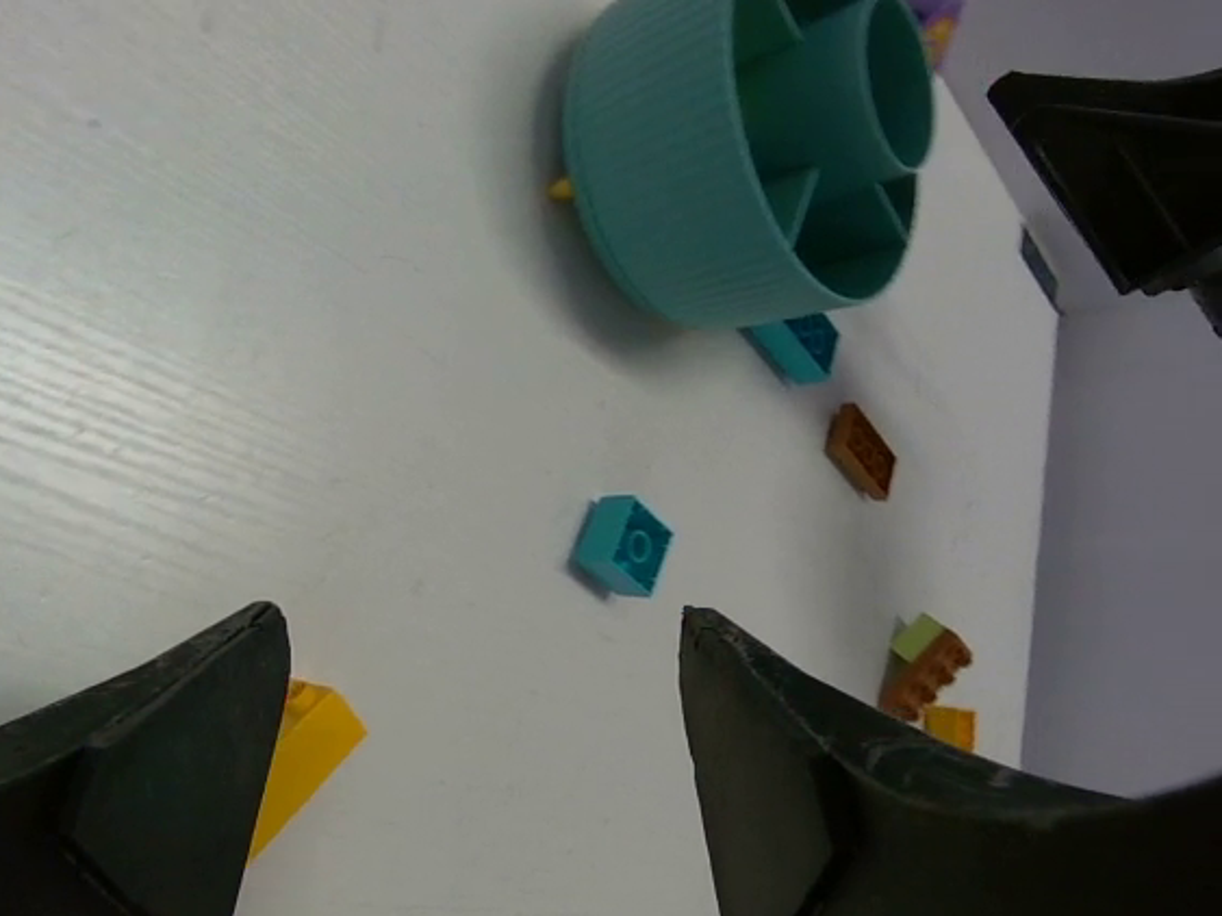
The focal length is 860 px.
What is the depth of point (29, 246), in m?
0.225
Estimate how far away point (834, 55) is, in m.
0.291
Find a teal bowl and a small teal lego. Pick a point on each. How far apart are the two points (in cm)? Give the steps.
Teal bowl: at (780, 92), depth ≈ 30.8 cm
Small teal lego: at (621, 548), depth ≈ 35.4 cm
Difference across the image ≈ 17.5 cm
Depth difference = 35.4 - 30.8 = 4.6 cm
Distance = √(difference across the image² + depth difference²) = √(17.5² + 4.6²) = 18.1 cm
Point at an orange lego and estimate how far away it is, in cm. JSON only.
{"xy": [858, 450], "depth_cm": 50.8}
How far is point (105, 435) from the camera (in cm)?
23.7
